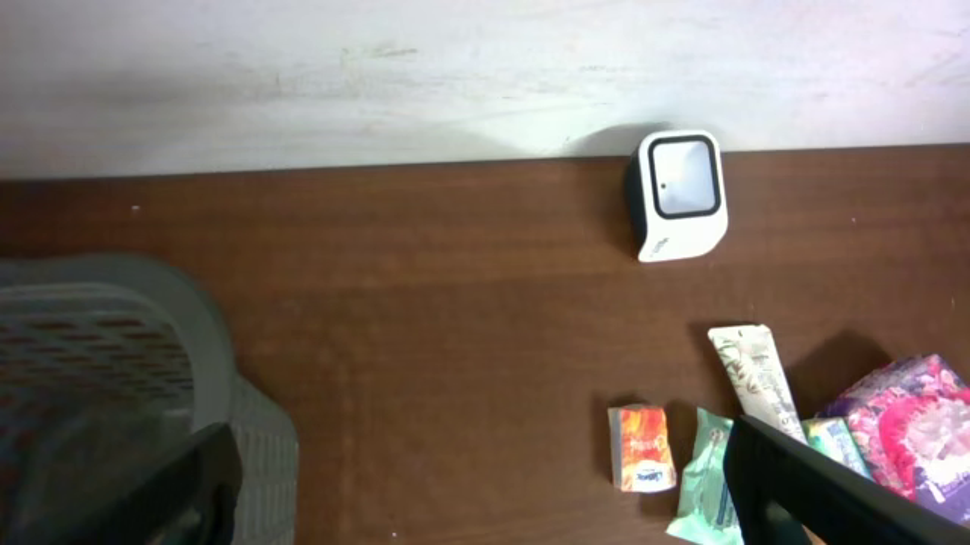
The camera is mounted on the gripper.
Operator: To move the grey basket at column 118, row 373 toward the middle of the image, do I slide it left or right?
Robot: Right
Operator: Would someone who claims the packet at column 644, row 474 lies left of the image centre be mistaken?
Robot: Yes
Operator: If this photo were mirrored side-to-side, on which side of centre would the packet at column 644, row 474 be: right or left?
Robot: Left
